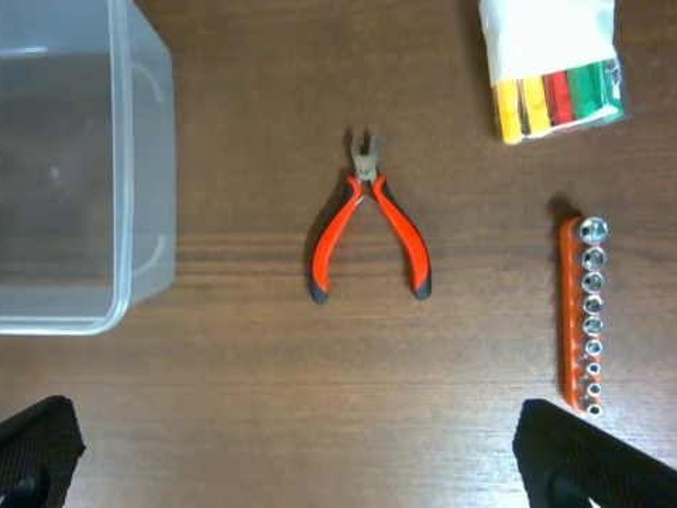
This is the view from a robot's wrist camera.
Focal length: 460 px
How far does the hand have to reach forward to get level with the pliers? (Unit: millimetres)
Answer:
Roughly 211 mm
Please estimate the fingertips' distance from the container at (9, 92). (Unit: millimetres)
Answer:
Roughly 341 mm
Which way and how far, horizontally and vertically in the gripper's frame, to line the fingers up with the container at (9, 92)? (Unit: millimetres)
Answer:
205 mm to the left; 41 mm up
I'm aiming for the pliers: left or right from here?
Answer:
Right
